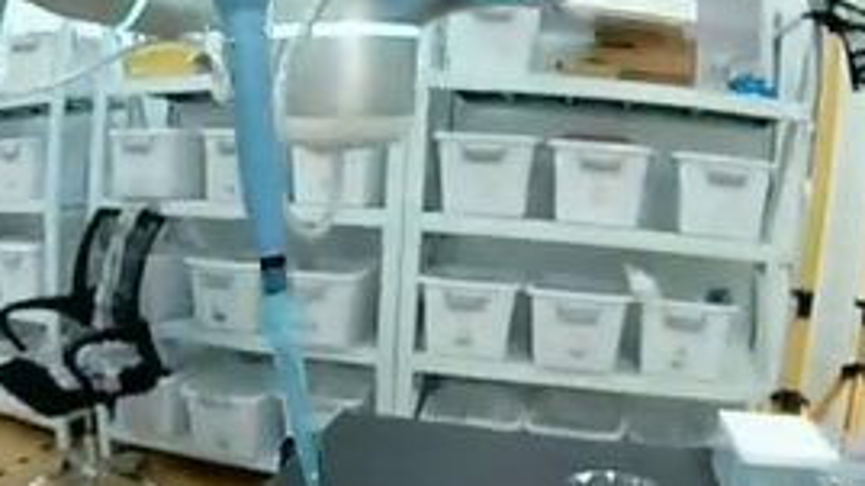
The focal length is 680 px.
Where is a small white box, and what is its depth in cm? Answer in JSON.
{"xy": [487, 168], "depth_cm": 189.7}
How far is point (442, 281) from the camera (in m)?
1.961
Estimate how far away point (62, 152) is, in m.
2.155
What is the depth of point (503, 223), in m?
1.921
